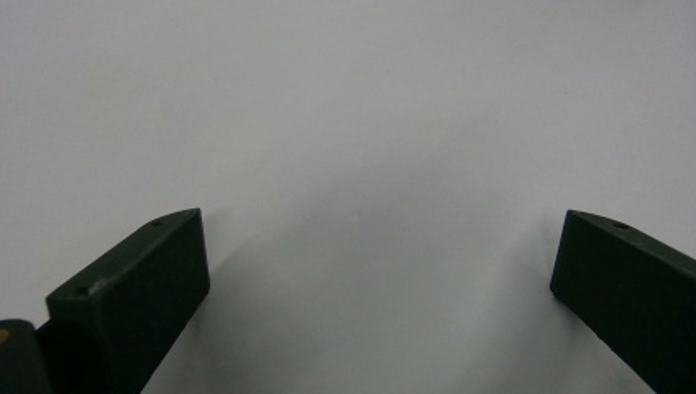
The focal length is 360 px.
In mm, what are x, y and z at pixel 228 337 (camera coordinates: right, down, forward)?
(-30, 36, 90)

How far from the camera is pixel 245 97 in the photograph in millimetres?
128

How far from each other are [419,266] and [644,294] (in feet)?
0.158

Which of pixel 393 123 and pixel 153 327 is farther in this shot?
pixel 393 123

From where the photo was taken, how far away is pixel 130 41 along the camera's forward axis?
0.143m

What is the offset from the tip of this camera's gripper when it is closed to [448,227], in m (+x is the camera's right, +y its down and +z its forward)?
(0.019, 0.002, -0.009)

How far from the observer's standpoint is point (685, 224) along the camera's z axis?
4.03 inches

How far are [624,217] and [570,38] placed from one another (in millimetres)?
78

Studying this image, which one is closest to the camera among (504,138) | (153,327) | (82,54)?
(153,327)

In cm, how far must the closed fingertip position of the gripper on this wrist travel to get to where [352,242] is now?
1.6

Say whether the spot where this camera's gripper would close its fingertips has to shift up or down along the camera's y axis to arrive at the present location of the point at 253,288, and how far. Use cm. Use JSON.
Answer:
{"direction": "down", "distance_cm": 1.8}

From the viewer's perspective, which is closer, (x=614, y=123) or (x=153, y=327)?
(x=153, y=327)

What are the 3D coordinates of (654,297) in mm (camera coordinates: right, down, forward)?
(54, 18, 62)

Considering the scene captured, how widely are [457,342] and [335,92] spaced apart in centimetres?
8.9

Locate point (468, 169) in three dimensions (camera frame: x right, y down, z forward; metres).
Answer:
(0.039, -0.008, 0.112)

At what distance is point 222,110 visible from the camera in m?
0.125

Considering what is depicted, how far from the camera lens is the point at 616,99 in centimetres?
12.5

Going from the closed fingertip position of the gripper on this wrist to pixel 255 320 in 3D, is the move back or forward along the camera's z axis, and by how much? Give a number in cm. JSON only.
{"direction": "back", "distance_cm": 2.0}

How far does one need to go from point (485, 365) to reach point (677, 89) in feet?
0.402

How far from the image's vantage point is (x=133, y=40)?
143mm

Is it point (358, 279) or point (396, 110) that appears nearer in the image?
point (358, 279)

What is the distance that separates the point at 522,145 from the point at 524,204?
22 millimetres

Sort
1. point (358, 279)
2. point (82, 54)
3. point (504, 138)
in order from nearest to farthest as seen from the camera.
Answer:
1. point (358, 279)
2. point (504, 138)
3. point (82, 54)

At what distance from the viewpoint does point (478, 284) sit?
0.313 ft

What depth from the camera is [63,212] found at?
107 mm

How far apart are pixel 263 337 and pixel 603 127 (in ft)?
0.415

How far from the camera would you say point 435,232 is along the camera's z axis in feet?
0.336
